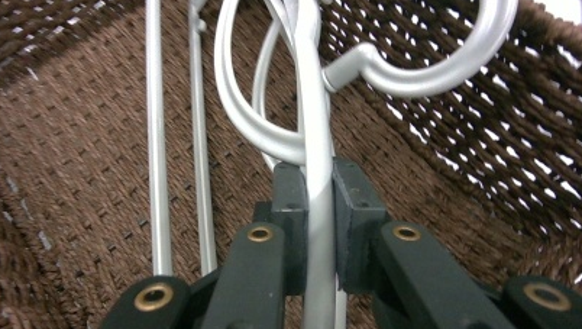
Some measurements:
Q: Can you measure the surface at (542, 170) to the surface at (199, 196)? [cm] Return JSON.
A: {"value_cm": 20.1}
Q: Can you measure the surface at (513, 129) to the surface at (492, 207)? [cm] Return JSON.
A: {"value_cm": 7.0}
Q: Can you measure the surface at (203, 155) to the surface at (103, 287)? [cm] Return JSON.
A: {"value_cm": 10.4}
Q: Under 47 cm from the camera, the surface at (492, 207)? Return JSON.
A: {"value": true}
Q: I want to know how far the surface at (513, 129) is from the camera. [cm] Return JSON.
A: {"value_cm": 16.1}
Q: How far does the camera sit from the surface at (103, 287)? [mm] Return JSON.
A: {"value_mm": 196}
